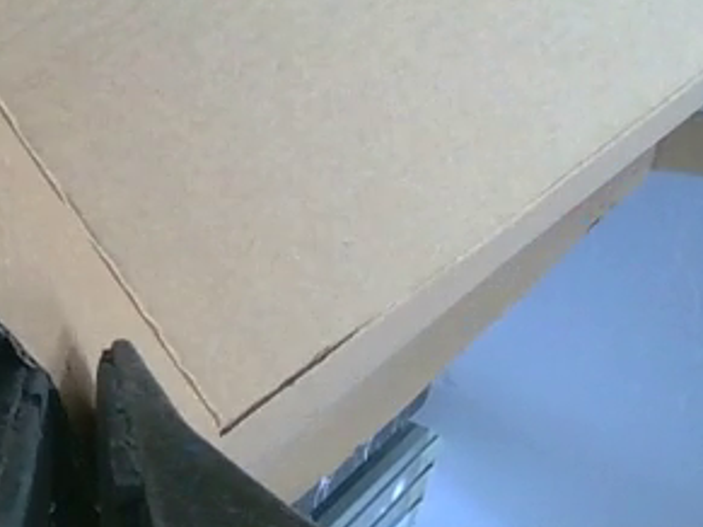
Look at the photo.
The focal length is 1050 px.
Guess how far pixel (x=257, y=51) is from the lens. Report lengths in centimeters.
17.4 centimeters
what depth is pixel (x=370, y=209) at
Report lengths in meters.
0.191 meters
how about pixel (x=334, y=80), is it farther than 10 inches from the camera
no
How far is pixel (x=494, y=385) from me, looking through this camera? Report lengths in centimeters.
76.6 centimeters
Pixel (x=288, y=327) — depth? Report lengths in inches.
7.3 inches
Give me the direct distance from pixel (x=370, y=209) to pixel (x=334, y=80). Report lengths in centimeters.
2.4 centimeters
